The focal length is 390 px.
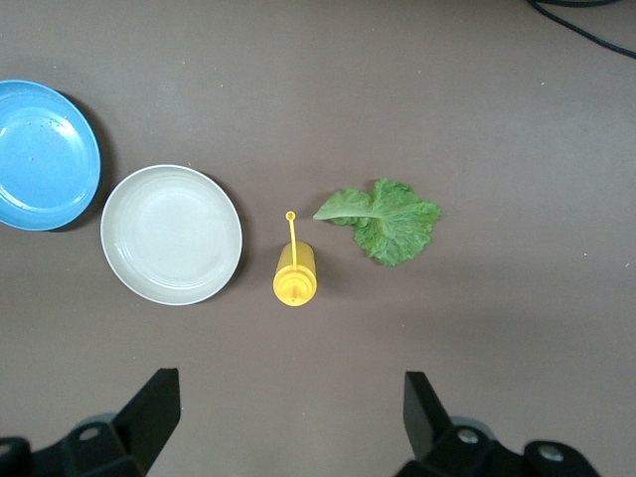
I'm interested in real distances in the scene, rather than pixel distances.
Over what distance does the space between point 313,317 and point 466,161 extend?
0.31m

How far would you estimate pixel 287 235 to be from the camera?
556 mm

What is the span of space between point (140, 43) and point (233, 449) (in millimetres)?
624

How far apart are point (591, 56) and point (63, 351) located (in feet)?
2.86

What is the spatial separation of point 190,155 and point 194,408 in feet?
1.30

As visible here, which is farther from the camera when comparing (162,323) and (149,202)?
(162,323)

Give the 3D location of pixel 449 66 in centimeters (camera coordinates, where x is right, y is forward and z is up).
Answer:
(17.2, 50.9, 23.2)

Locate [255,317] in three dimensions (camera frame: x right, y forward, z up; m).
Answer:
(-0.097, 0.579, -0.117)

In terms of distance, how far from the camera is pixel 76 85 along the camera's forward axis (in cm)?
51.8

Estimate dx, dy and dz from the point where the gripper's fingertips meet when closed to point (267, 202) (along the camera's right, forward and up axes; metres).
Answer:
(-0.064, 0.383, 0.113)

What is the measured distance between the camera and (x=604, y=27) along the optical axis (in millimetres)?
498

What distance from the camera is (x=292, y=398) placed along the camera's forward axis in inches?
23.81

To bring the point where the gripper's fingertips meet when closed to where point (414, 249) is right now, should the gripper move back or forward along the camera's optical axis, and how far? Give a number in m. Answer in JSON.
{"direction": "forward", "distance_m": 0.384}

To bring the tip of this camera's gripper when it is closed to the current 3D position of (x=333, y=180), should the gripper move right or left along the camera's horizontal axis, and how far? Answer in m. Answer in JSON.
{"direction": "right", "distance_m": 0.029}

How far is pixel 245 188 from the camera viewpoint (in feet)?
1.78

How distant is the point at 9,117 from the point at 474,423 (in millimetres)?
815

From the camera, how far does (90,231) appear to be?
0.56m

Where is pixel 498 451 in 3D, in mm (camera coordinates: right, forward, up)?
(48, 102, -57)

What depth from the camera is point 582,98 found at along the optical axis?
1.688 ft

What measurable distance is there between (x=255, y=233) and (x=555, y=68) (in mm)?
464

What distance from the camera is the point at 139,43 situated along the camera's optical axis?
50.8cm

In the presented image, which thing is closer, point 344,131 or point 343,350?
point 344,131

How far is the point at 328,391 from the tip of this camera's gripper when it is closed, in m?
0.47

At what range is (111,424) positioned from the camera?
112 mm
